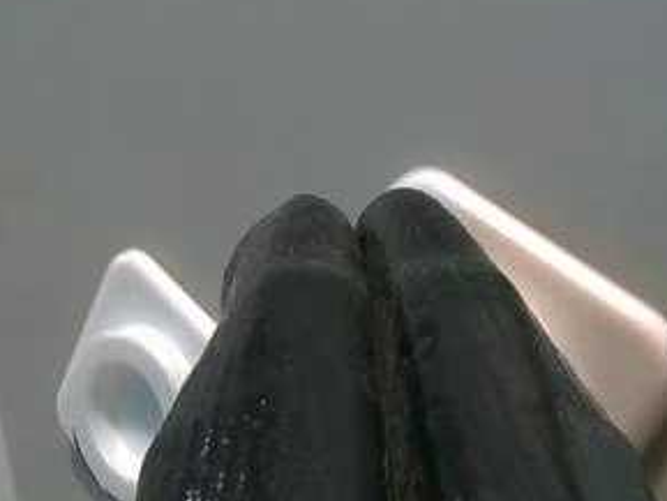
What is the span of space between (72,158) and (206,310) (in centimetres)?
4.8

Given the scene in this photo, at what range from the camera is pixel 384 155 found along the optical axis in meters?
0.13

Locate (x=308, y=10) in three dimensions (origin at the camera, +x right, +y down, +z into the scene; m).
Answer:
(-0.004, -0.037, 0.140)

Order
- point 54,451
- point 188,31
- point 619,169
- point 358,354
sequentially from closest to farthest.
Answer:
point 358,354
point 619,169
point 188,31
point 54,451

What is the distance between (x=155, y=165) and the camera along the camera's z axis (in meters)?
0.17

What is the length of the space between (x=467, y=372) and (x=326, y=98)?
0.259ft

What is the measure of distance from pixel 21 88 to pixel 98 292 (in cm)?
4.8

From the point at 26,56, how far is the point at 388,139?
0.10 m

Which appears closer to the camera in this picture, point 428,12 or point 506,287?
point 506,287

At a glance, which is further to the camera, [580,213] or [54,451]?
[54,451]

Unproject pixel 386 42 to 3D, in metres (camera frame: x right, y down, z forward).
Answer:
(0.008, -0.029, 0.132)

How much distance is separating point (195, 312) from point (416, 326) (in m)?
0.09

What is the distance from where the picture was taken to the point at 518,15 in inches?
4.66

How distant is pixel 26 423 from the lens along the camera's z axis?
0.21 meters

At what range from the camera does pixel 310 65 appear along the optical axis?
141 mm

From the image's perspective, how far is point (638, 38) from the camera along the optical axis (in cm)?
10.9

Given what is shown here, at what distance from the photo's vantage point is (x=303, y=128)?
14.3 cm

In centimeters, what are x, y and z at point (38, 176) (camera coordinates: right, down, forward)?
(-6.1, -1.5, 19.1)

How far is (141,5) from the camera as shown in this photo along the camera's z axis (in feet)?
0.54

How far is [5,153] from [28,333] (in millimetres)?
39

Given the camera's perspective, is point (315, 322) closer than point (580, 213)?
Yes

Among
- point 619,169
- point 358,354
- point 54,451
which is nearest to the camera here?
point 358,354

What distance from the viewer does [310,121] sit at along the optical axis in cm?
14.2
